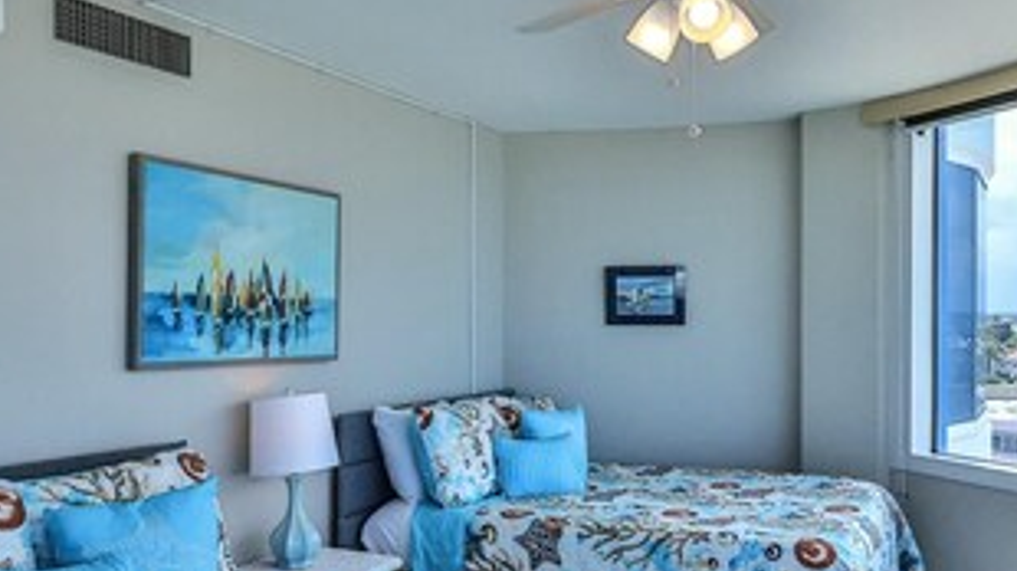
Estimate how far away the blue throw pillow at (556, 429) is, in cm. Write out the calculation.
Endpoints: (519, 417), (589, 447)
Real size ~ 35.4 cm
Size in the image = sqrt((589 - 519)**2 + (447 - 417)**2) = 76 px
Focal length ~ 880 px
Depth = focal length * real size / size in the image = 880 * 35.4 / 76 = 409.9 cm
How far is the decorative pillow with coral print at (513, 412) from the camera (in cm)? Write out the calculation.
Endpoints: (479, 411), (555, 409)
Real size ~ 36.7 cm
Size in the image = sqrt((555 - 479)**2 + (411 - 409)**2) = 76 px
Depth = focal length * real size / size in the image = 880 * 36.7 / 76 = 424.9 cm
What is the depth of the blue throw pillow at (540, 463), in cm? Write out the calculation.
Endpoints: (495, 466), (587, 466)
Real size ~ 39.9 cm
Size in the image = 587 - 495 = 92 px
Depth = focal length * real size / size in the image = 880 * 39.9 / 92 = 381.7 cm
